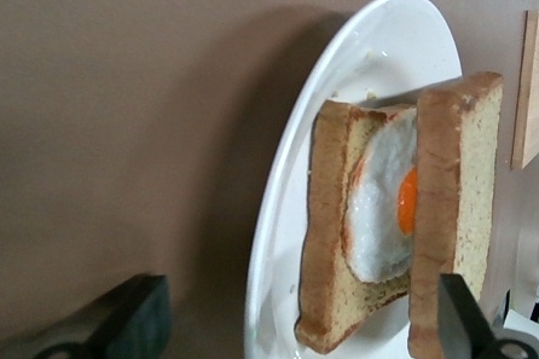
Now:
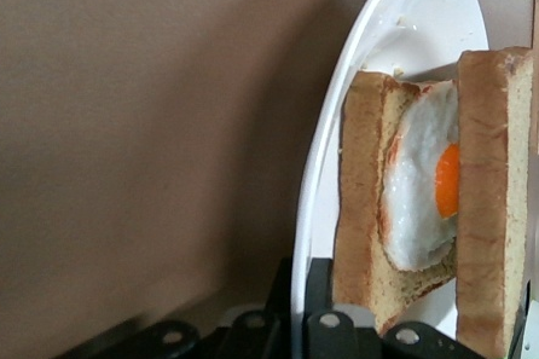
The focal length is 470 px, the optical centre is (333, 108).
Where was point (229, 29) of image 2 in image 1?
[213, 62]
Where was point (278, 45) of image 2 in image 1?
[259, 74]
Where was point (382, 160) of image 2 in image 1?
[347, 182]
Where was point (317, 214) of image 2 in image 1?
[288, 225]
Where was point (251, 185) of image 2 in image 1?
[228, 199]
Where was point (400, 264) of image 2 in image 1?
[362, 276]
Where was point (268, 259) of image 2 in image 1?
[241, 264]
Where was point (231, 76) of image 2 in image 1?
[213, 103]
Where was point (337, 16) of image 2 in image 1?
[318, 45]
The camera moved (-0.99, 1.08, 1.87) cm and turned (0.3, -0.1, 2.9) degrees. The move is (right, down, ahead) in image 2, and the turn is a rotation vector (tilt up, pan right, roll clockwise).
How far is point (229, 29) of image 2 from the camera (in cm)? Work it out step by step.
Match in image 1: (213, 62)
Lens distortion: small
Corrected for the turn = (213, 62) rotated by (-0.3, 0.1, -2.9) degrees = (212, 71)
Disparity in y = 71 - 29 = 42 px
Pixels from centre = 71 - 108 = -37 px
Depth = (focal length × move down - pixels from centre × move ahead) / disparity = (470 × 1.08 - (-37) × 1.87) / 42 = (507.6 - (-69.19)) / 42 = 576.79 / 42 = 13.7 cm
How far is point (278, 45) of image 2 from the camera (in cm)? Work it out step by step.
Match in image 1: (259, 74)
Lens distortion: small
Corrected for the turn = (259, 74) rotated by (-0.3, 0.1, -2.9) degrees = (258, 80)
Disparity in y = 80 - 45 = 35 px
Pixels from centre = 80 - 108 = -28 px
Depth = (focal length × move down - pixels from centre × move ahead) / disparity = (470 × 1.08 - (-28) × 1.87) / 35 = (507.6 - (-52.36)) / 35 = 559.96 / 35 = 16.0 cm
